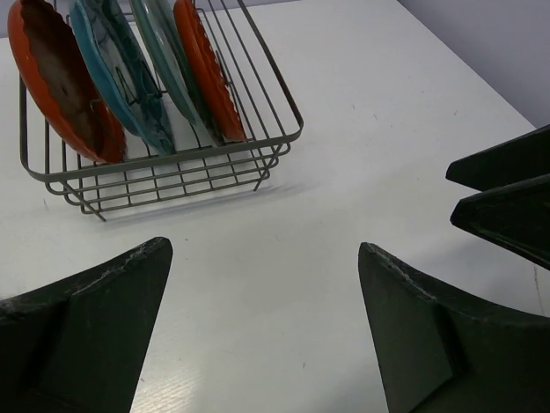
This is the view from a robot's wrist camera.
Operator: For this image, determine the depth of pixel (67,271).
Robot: 34.2 cm
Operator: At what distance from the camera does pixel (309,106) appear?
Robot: 52.5 cm
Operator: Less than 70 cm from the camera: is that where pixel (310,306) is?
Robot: Yes
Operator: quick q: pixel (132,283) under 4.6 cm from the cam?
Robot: No
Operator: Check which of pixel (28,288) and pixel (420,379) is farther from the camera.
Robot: Pixel (28,288)
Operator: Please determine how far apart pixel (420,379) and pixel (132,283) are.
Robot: 9.0 cm
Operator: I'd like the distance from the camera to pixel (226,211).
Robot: 40.6 cm
